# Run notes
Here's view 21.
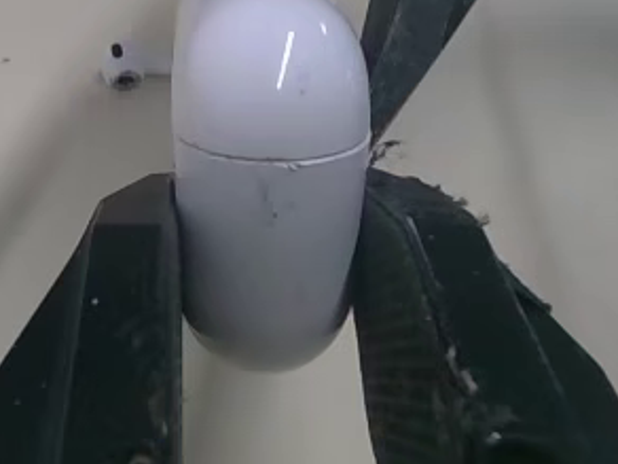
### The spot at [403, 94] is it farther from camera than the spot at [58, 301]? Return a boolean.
true

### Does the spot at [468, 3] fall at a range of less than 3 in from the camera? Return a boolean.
false

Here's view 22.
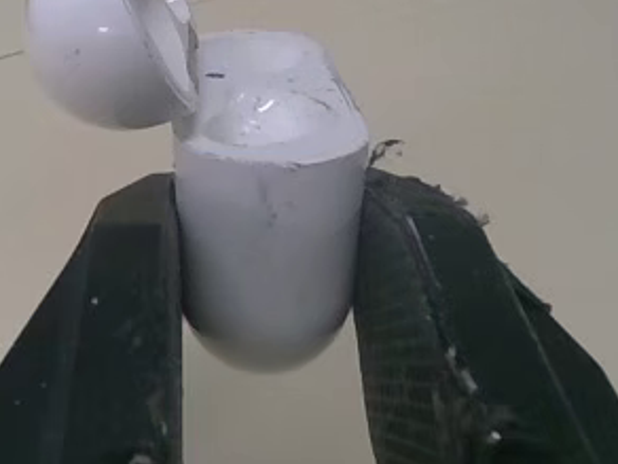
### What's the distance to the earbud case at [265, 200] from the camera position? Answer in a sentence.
That's 3.2 in.

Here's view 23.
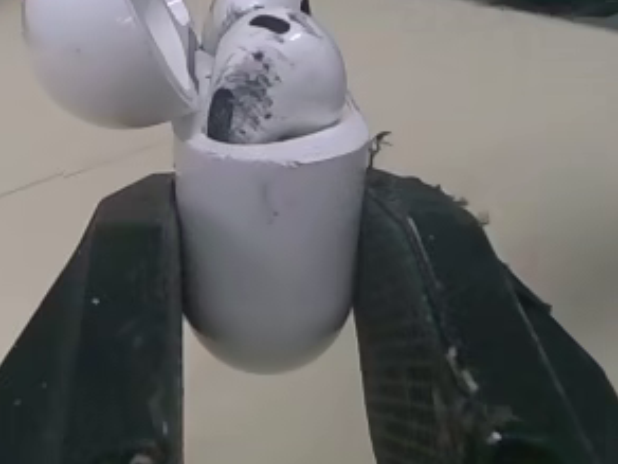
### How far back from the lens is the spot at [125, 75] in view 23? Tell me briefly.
3.0 in or so.

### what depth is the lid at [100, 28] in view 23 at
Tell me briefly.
Looks like 2.9 in.

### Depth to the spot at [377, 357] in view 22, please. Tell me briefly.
Around 3.3 in.

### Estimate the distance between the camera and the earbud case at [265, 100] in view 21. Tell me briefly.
Maybe 3.0 in.

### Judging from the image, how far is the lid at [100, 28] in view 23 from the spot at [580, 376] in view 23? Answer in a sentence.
They're about 2.0 in apart.

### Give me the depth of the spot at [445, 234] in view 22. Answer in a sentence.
That's 3.1 in.

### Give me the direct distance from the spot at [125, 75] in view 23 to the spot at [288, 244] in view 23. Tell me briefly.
Looks like 0.9 in.

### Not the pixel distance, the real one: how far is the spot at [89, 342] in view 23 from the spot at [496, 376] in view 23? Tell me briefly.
About 1.2 in, straight-line.

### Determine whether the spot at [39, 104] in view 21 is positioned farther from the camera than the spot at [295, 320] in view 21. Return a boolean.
true

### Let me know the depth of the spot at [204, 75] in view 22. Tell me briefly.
Approximately 3.4 in.

